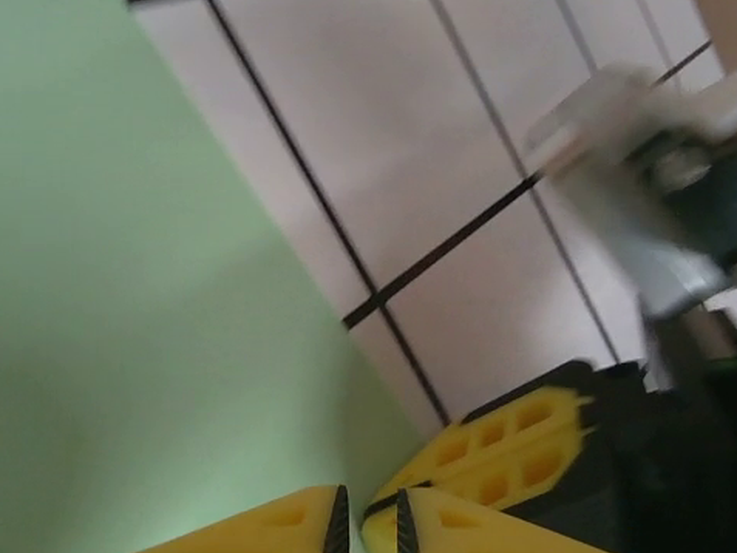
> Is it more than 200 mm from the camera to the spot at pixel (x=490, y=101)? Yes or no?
Yes
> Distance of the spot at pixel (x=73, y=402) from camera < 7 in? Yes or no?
Yes
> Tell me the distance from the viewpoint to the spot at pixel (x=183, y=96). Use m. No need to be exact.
0.16 m
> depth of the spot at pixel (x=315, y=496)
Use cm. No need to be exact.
8 cm
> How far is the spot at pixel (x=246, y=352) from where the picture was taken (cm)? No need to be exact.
15 cm
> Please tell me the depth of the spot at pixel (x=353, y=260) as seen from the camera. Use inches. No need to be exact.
7 in
